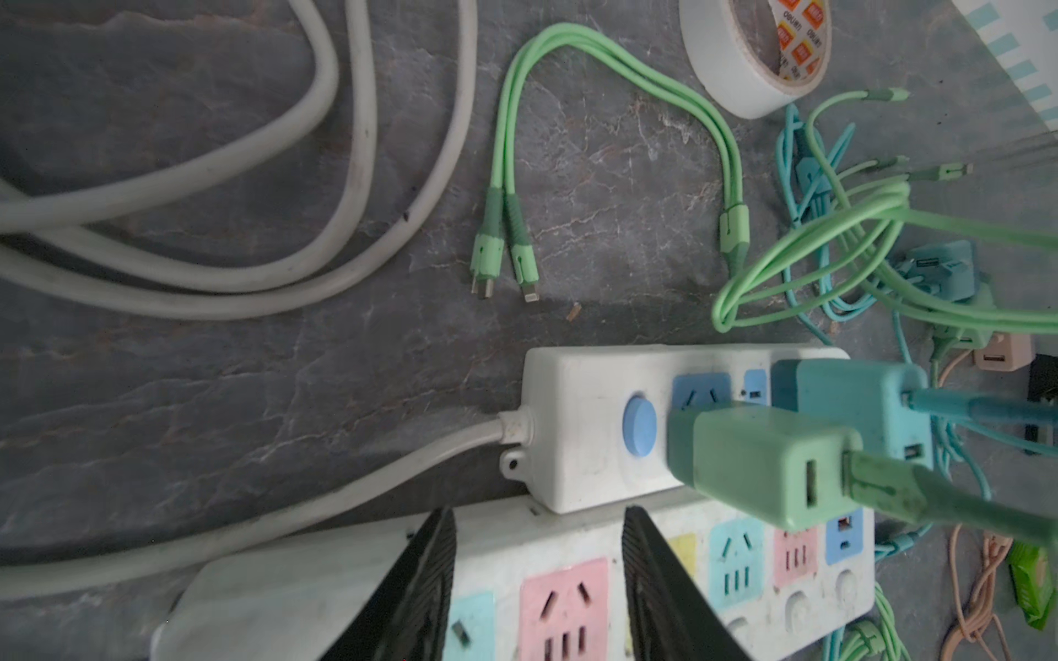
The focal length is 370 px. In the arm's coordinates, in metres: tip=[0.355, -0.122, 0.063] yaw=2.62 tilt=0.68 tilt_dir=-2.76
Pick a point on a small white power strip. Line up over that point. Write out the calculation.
Small white power strip: pixel (578, 466)
Going straight down, the gripper lands at: (476, 470)
Offset right in the image ≈ 0.026 m
Offset up in the image ≈ 0.006 m
Image right, in the arm's axes = (cos(yaw), sin(yaw)) = (cos(2.62), sin(2.62)) = (-0.867, 0.498)
Image up, in the arm's axes = (-sin(yaw), cos(yaw)) = (-0.498, -0.867)
Move = offset right * image right + offset up * image up = 0.026 * (-0.867, 0.498) + 0.006 * (-0.498, -0.867) = (-0.026, 0.008) m
Goal = tip + move = (0.355, -0.122) + (-0.026, 0.008) = (0.329, -0.114) m
Length of the move = sqrt((-0.026)^2 + 0.008^2) = 0.027 m
Lined up to begin with (within 0.02 m)? 0.027 >= 0.02, so no
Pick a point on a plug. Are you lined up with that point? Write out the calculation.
Plug: pixel (486, 258)
Going straight down, the gripper lands at: (476, 470)
Offset right in the image ≈ -0.003 m
Offset up in the image ≈ 0.071 m
Image right, in the arm's axes = (cos(yaw), sin(yaw)) = (cos(2.62), sin(2.62)) = (-0.867, 0.498)
Image up, in the arm's axes = (-sin(yaw), cos(yaw)) = (-0.498, -0.867)
Move = offset right * image right + offset up * image up = -0.003 * (-0.867, 0.498) + 0.071 * (-0.498, -0.867) = (-0.033, -0.063) m
Goal = tip + move = (0.355, -0.122) + (-0.033, -0.063) = (0.322, -0.185) m
Length of the move = sqrt((-0.033)^2 + (-0.063)^2) = 0.071 m
Lined up (within 0.02 m)? 0.071 >= 0.02, so no
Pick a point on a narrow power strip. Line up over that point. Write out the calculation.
Narrow power strip: pixel (269, 602)
Going straight down, the gripper lands at: (476, 470)
Offset right in the image ≈ -0.059 m
Offset up in the image ≈ -0.012 m
Image right, in the arm's axes = (cos(yaw), sin(yaw)) = (cos(2.62), sin(2.62)) = (-0.867, 0.498)
Image up, in the arm's axes = (-sin(yaw), cos(yaw)) = (-0.498, -0.867)
Move = offset right * image right + offset up * image up = -0.059 * (-0.867, 0.498) + (-0.012) * (-0.498, -0.867) = (0.057, -0.019) m
Goal = tip + move = (0.355, -0.122) + (0.057, -0.019) = (0.412, -0.141) m
Length of the move = sqrt(0.057^2 + (-0.019)^2) = 0.060 m
Lined up to begin with (within 0.02 m)? 0.060 >= 0.02, so no
